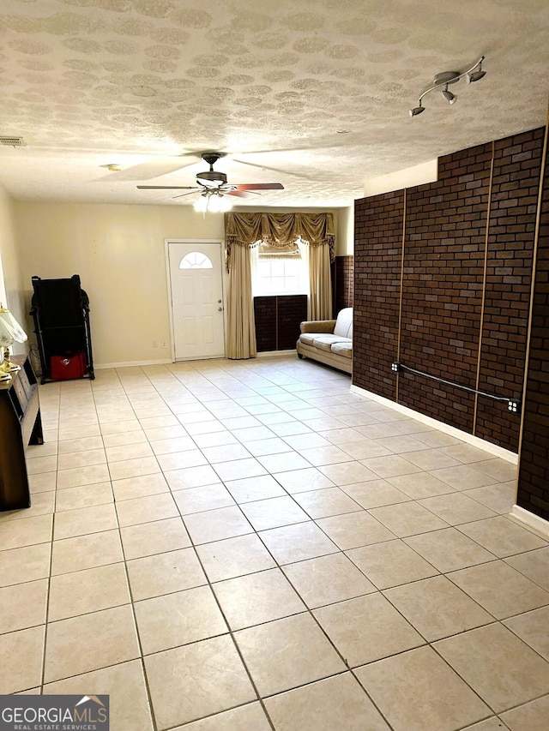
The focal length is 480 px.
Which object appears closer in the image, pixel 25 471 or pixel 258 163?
pixel 25 471

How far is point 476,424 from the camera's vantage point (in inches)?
155

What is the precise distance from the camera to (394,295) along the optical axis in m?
4.92

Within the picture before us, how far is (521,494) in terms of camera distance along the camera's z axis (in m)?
2.80

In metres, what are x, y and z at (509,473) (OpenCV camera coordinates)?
(1.68, 0.77, 3.43)

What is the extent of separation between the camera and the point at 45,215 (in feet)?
21.9

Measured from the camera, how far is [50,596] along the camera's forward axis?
2197mm

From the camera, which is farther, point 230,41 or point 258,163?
point 258,163

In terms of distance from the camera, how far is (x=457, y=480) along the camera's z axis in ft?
10.9

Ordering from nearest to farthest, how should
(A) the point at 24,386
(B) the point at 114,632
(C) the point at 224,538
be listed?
(B) the point at 114,632, (C) the point at 224,538, (A) the point at 24,386

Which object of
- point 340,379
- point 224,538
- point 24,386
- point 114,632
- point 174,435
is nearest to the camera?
point 114,632

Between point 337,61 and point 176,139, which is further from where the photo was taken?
point 176,139

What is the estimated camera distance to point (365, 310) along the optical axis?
5.46m

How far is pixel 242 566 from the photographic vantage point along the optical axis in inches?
94.6

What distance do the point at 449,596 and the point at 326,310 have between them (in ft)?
21.4

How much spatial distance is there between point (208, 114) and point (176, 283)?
4679mm

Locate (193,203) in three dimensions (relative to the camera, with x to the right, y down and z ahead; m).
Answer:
(-1.19, -2.38, 7.02)

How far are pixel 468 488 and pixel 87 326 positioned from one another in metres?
5.38

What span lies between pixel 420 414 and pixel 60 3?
4044 mm

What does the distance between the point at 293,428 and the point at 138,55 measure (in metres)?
3.12

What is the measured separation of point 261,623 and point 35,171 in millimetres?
4604

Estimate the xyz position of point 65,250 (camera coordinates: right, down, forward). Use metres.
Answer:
(-2.99, -1.64, 6.86)

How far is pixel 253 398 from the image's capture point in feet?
18.2
